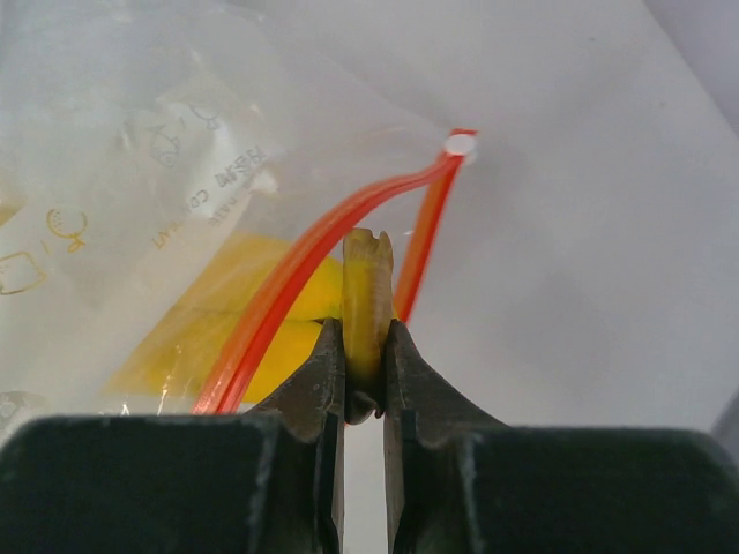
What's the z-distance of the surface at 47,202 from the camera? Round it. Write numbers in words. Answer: nine inches
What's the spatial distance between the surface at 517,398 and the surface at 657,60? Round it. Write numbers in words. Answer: thirteen inches
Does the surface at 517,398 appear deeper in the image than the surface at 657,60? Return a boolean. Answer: false
